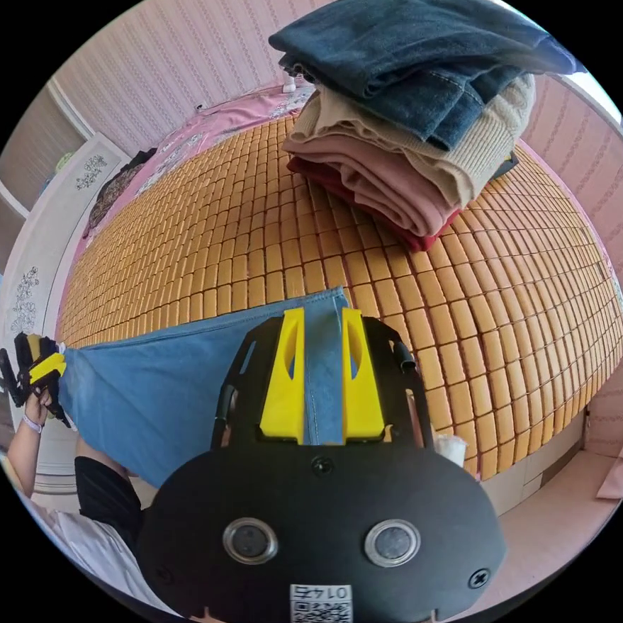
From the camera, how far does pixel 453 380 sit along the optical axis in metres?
0.146

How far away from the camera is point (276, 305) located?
0.661 ft

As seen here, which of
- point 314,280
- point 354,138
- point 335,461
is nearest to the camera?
point 335,461

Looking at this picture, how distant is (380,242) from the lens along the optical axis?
0.205 meters

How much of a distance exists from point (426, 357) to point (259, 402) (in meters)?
0.154

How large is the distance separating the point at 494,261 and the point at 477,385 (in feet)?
0.458

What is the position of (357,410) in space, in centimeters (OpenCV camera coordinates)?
(1.6, 3.4, 6.3)

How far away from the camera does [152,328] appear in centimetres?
25.6

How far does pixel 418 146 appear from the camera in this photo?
9.4 cm

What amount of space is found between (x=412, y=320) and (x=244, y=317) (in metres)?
0.171

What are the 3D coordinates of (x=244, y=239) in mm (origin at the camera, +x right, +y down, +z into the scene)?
(-94, -98, 257)

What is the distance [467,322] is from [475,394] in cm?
6.9

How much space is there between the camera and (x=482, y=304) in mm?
155

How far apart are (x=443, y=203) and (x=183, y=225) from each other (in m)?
0.410

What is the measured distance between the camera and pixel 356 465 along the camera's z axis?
4.3 cm

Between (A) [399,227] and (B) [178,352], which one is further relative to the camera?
(B) [178,352]

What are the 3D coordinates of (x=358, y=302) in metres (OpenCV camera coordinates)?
(0.047, -0.009, 0.191)

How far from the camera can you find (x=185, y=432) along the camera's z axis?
183 millimetres

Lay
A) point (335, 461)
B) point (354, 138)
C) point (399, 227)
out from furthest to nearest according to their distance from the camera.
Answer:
point (399, 227), point (354, 138), point (335, 461)

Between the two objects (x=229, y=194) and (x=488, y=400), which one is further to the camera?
(x=229, y=194)

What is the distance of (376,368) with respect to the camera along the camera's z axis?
3.03 inches

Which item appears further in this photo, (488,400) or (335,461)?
(488,400)
